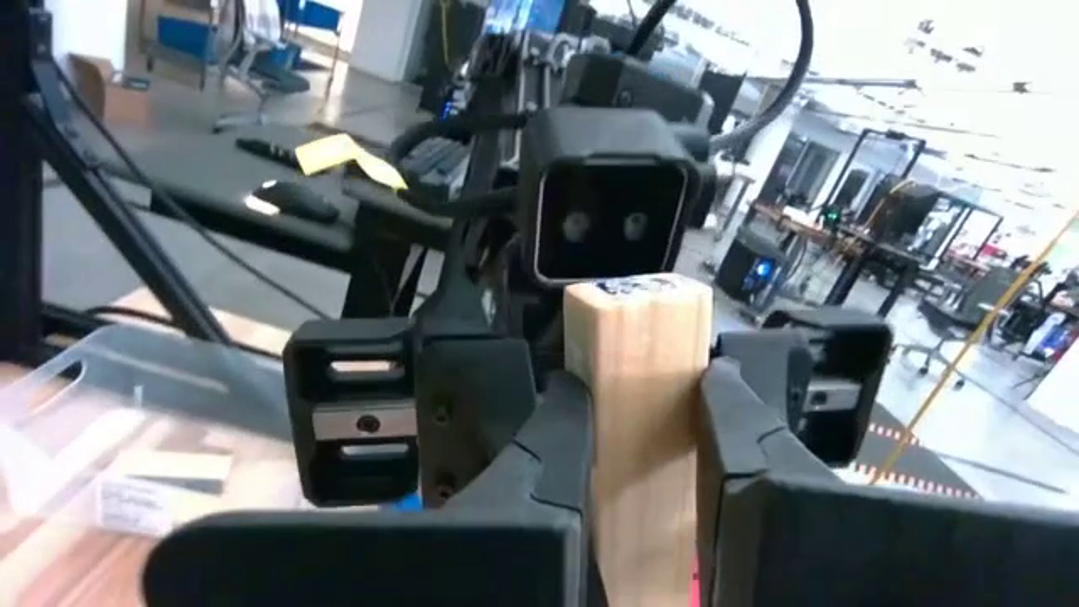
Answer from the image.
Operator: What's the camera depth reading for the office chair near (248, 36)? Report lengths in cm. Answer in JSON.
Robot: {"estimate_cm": 402.4}
